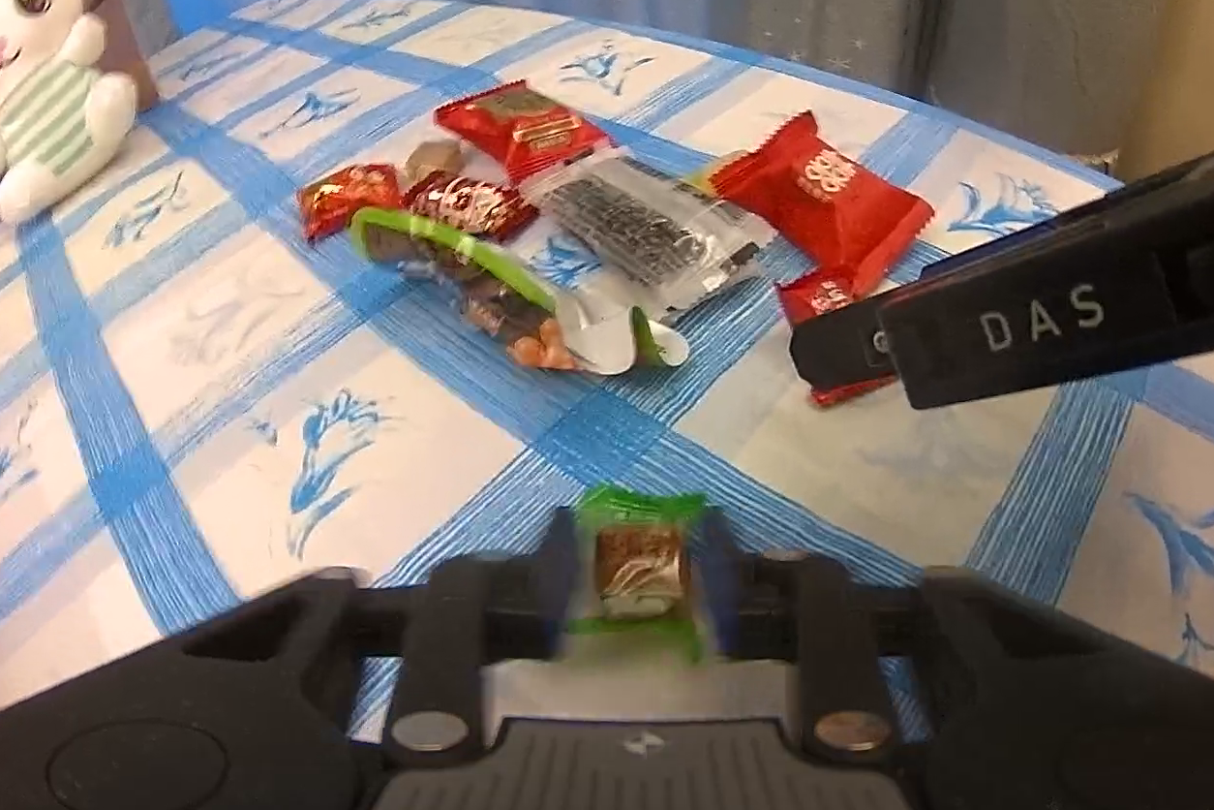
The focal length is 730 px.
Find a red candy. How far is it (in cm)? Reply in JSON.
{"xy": [831, 205], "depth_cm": 23.0}
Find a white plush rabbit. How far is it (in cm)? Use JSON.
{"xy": [45, 144], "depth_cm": 31.0}
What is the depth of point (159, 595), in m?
0.17
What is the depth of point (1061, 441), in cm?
18.3
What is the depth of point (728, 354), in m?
0.22
